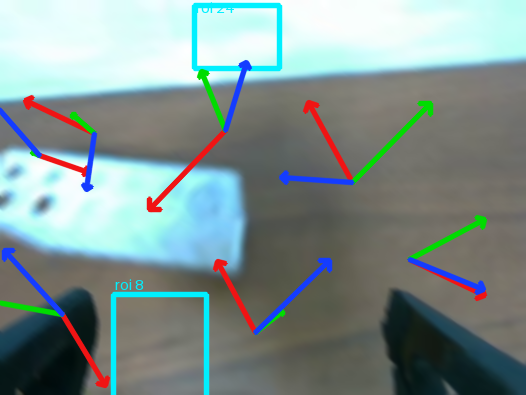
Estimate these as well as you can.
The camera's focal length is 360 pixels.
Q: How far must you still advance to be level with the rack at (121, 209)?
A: Close to 0.131m.
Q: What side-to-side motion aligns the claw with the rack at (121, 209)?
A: That's 0.091m to the left.
